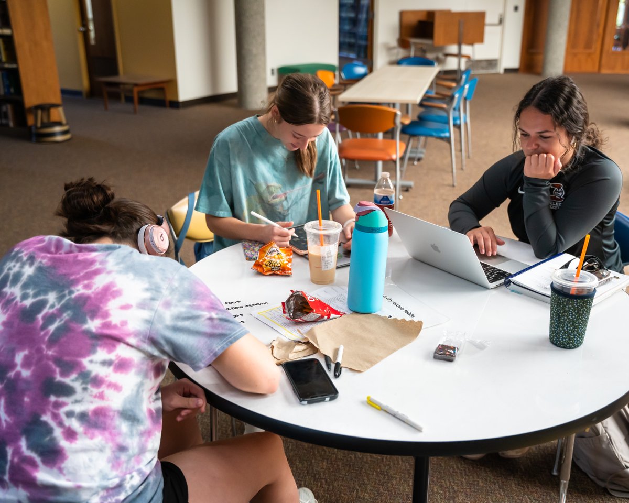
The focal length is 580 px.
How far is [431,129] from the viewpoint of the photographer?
4.82 metres

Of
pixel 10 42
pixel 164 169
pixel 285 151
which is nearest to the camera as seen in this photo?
pixel 285 151

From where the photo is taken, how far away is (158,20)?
807 centimetres

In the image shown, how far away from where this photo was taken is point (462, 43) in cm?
1038

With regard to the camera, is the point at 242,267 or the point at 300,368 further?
the point at 242,267

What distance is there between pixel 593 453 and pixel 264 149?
1432 millimetres

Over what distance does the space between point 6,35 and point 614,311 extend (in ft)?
24.3

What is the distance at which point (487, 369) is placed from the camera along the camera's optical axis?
115 centimetres

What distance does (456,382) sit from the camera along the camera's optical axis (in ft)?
3.64

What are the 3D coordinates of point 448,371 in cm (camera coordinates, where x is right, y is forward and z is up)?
(27, 115, -24)

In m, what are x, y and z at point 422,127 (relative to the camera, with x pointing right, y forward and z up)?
(0.92, 4.91, 1.06)

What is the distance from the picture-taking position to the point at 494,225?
13.3 feet

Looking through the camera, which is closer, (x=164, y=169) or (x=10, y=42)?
(x=164, y=169)

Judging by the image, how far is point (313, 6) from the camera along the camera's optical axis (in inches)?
370

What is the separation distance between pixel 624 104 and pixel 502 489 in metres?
8.25

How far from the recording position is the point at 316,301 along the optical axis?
136 cm

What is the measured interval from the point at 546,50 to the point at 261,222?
10.4 metres

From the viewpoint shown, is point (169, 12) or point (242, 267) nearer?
point (242, 267)

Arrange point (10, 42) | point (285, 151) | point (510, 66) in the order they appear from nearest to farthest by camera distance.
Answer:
point (285, 151) → point (10, 42) → point (510, 66)

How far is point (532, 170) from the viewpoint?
1711 millimetres

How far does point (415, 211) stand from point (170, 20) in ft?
17.5

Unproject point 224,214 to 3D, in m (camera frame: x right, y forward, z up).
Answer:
(-0.30, 1.93, 0.13)

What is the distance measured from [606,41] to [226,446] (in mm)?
12528
